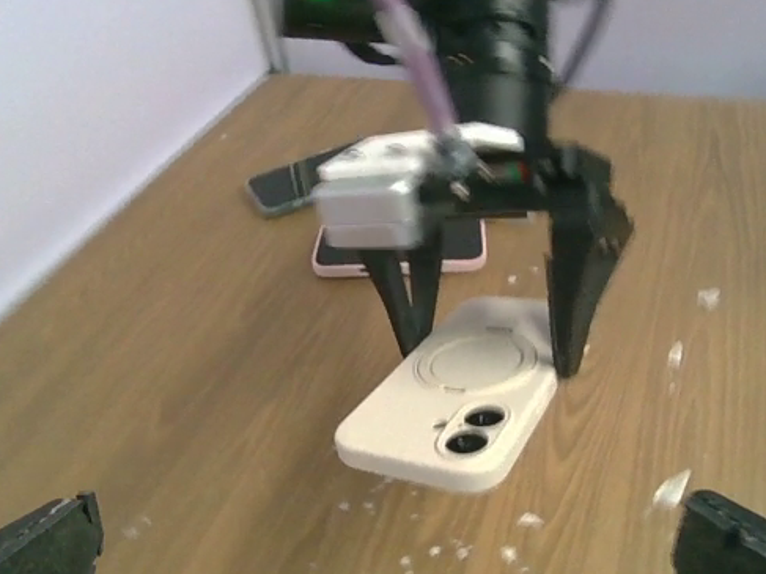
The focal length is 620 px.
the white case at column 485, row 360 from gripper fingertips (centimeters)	20
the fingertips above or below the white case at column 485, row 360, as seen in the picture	below
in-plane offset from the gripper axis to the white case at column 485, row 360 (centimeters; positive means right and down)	5, 7
